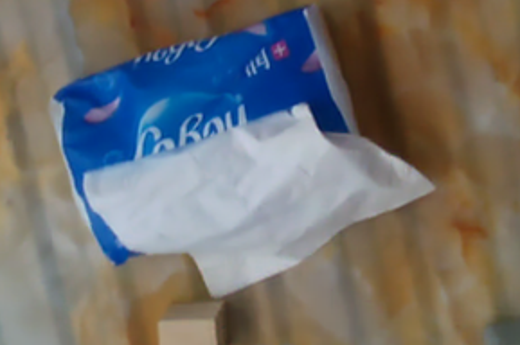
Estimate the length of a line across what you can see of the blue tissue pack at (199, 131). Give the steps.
True size ~ 14.1 cm
Endpoints: (73, 181), (341, 76)
Size in the image = sqrt((341 - 73)**2 + (181 - 76)**2) = 288 px
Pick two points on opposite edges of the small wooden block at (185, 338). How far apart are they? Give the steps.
True size ~ 3.4 cm
Endpoints: (158, 341), (224, 335)
Size in the image = sqrt((224 - 158)**2 + (341 - 335)**2) = 66 px
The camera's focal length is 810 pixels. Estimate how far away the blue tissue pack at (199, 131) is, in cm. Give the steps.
Distance from the camera = focal length * true size / size in the image = 810 * 14.1 / 288 = 39.7 cm
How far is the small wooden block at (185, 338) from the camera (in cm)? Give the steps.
Distance from the camera = focal length * true size / size in the image = 810 * 3.4 / 66 = 41.7 cm
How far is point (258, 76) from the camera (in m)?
0.38
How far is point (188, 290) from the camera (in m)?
0.45
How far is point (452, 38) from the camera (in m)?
0.43
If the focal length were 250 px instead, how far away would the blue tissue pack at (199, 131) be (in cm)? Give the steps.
Distance from the camera = focal length * true size / size in the image = 250 * 14.1 / 288 = 12.2 cm
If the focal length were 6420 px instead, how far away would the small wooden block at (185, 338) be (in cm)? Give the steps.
Distance from the camera = focal length * true size / size in the image = 6420 * 3.4 / 66 = 330.7 cm
